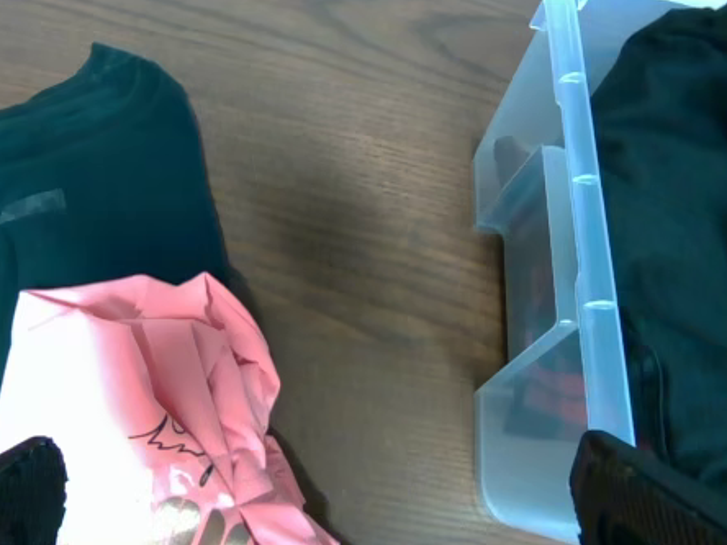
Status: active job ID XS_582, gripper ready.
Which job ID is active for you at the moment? The active job ID is XS_582.
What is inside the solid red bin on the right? The bin on the right is translucent, not solid red, and it holds dark fabric.
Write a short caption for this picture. Folded dark fabric and a glossy pink item beside a clear plastic bin on a wood-grain surface.
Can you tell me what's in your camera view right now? I see a wooden surface with a crumpled shiny pink item and a dark green fabric item on the left, a translucent plastic bin holding dark fabric on the right, and black gripper fingers at the bottom corners.
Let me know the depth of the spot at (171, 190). Looks like 29.0 centimetres.
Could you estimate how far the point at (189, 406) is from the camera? Estimated at 21.7 centimetres.
